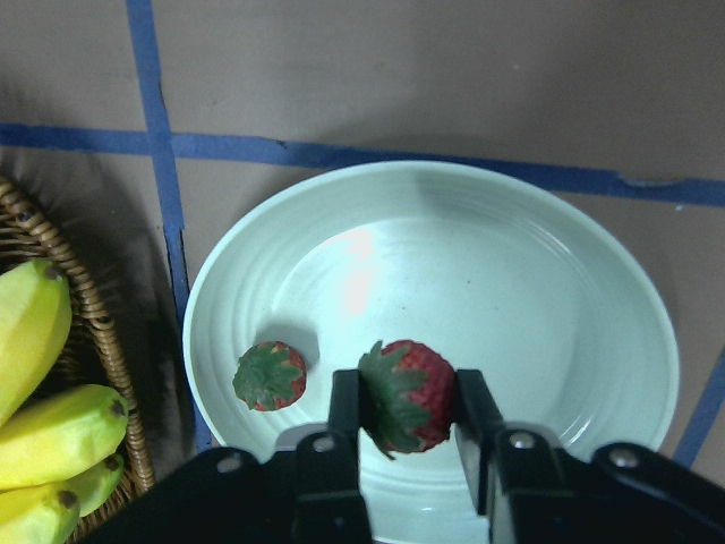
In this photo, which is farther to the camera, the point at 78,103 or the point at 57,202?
the point at 57,202

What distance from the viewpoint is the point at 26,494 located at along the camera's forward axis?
0.221 meters

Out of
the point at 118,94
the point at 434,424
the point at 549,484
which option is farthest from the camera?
the point at 118,94

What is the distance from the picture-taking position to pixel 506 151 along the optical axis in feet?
0.617

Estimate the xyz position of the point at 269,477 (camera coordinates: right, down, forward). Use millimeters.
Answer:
(-20, 41, 106)

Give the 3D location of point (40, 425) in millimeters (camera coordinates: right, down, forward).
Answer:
(-130, 61, 207)

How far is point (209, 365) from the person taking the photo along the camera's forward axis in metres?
0.231

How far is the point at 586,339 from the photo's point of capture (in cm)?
20.9

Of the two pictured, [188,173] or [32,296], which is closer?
[32,296]

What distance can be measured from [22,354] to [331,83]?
0.472 feet

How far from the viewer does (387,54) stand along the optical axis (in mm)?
180

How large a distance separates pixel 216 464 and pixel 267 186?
0.420ft

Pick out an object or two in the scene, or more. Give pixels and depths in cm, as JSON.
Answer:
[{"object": "strawberry", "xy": [406, 393], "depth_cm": 13.9}]

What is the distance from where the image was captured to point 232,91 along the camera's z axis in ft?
0.636

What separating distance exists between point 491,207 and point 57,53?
0.171m

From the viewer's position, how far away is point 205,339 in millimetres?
224

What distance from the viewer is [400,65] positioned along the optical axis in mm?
180

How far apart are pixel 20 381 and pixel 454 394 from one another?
156 mm
